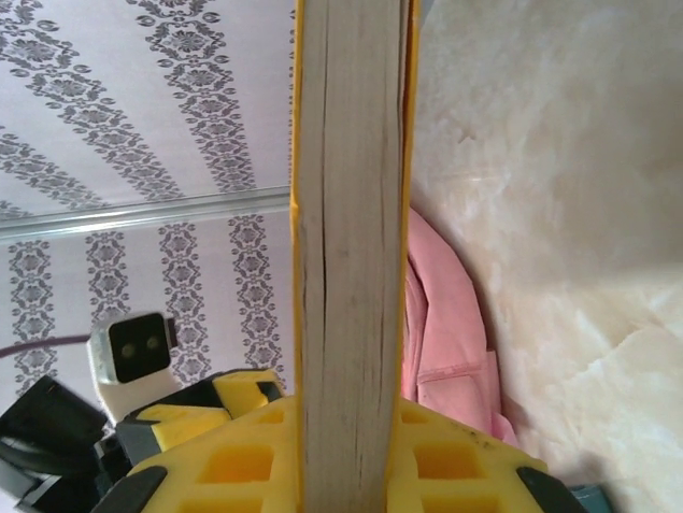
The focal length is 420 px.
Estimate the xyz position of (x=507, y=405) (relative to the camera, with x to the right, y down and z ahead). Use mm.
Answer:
(119, 108, 302)

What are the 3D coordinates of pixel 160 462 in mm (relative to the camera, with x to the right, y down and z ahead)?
(-28, 32, 64)

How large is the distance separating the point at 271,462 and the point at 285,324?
30.09 inches

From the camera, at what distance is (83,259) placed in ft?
2.61

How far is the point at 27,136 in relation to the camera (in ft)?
1.66

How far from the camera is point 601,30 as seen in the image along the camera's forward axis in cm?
17.7

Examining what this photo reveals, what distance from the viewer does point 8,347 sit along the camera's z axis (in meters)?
0.76

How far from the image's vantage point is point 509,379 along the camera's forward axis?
0.963 ft

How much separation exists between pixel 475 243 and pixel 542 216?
3.37 inches

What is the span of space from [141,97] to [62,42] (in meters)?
0.10

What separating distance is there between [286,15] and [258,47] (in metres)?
0.05

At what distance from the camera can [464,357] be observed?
0.983ft

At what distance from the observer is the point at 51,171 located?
60.9 cm

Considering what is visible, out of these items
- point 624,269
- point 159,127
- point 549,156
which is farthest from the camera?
point 159,127

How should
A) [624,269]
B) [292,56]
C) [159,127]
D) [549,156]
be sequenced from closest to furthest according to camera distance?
[624,269], [549,156], [292,56], [159,127]

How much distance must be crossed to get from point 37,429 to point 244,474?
0.30 meters

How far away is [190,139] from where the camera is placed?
1.914ft

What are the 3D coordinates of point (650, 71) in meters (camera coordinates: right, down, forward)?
(0.116, -0.070, 0.158)

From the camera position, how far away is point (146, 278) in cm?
80.6

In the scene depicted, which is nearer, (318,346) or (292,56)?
(318,346)

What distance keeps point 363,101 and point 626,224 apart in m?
0.17

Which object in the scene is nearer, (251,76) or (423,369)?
(423,369)

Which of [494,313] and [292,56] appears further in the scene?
[292,56]
